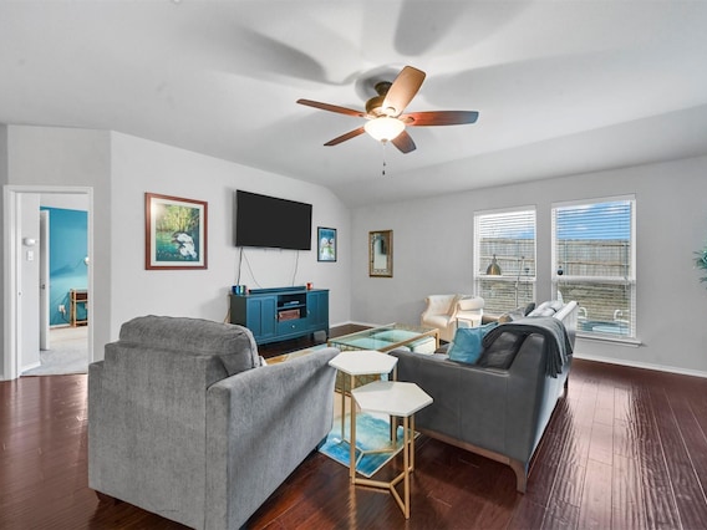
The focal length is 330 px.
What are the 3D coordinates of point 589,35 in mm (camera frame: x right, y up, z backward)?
(1487, 1443, -2055)

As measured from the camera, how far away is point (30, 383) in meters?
3.51

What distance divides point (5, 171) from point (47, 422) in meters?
2.73

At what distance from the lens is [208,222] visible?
458 centimetres

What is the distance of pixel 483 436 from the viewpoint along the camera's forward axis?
6.36 ft

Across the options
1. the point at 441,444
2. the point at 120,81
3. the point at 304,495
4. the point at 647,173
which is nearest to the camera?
the point at 304,495

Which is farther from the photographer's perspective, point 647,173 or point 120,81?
point 647,173

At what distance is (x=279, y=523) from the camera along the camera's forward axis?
163 cm

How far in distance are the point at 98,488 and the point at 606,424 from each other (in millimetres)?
3359

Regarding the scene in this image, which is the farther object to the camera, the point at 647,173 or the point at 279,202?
the point at 279,202

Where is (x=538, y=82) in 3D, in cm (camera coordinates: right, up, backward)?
(146, 144, -259)

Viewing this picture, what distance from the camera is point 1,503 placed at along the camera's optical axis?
179 centimetres

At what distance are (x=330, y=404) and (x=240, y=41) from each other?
249 cm

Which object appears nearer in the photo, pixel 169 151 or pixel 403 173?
pixel 169 151

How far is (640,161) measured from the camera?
383cm

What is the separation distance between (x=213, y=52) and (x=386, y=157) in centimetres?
259

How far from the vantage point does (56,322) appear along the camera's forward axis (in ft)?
22.0

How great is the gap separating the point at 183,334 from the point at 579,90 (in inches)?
133

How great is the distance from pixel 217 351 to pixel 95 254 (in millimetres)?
3138

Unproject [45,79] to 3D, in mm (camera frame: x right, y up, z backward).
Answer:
(-2426, 1470, -2720)

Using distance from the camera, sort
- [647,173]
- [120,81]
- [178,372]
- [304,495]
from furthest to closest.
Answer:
[647,173] > [120,81] > [304,495] > [178,372]

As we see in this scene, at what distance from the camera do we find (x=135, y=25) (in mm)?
2093

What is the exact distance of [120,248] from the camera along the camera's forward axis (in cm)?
378
